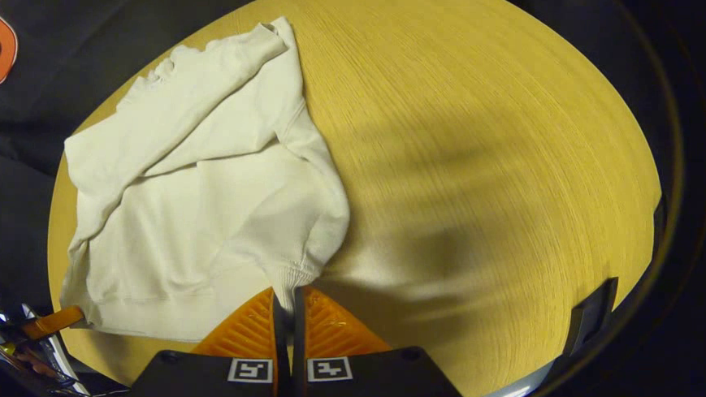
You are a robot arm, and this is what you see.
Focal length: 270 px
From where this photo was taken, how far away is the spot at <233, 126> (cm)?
Roughly 22.9 cm.
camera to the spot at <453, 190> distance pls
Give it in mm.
Roughly 187 mm.
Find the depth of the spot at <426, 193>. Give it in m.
Roughly 0.190 m.
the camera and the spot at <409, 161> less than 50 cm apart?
Yes.
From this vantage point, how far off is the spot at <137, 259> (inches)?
Roughly 7.7 in.
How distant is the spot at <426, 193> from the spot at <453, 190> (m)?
Roughly 0.021 m.
